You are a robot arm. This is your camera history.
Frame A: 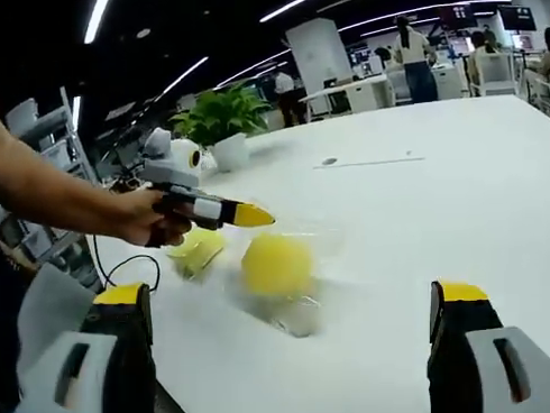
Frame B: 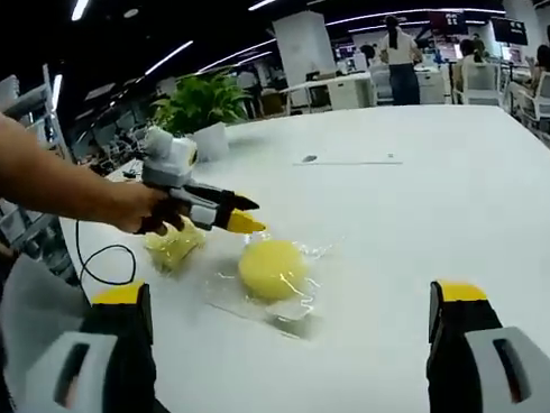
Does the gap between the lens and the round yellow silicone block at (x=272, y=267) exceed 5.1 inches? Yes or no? Yes.
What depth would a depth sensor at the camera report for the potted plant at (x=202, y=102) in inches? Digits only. 29.9
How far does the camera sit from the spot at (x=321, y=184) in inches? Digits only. 19.1
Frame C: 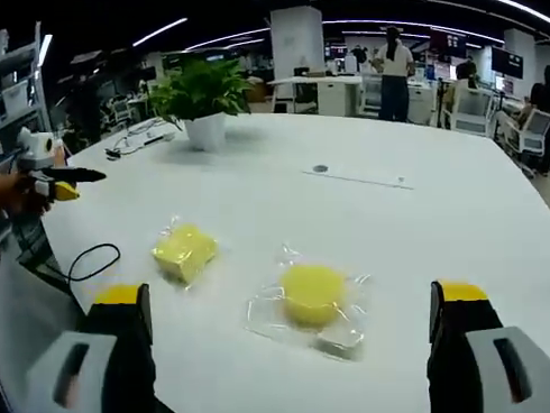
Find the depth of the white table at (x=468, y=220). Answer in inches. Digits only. 14.3
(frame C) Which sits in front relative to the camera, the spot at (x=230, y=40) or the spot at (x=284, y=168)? spot at (x=284, y=168)
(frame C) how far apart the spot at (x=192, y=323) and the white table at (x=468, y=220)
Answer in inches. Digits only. 20.7
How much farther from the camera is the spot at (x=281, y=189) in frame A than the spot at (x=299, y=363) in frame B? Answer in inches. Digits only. 14.9
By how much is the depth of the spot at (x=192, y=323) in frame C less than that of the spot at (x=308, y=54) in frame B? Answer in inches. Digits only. 163.7
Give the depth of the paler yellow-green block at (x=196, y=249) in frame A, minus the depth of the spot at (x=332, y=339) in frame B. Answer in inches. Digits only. 7.4
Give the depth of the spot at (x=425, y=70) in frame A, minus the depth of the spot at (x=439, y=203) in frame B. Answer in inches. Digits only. 61.0
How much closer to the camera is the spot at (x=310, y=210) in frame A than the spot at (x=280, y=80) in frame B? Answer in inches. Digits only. 183.5
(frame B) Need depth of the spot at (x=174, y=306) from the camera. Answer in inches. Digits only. 11.8
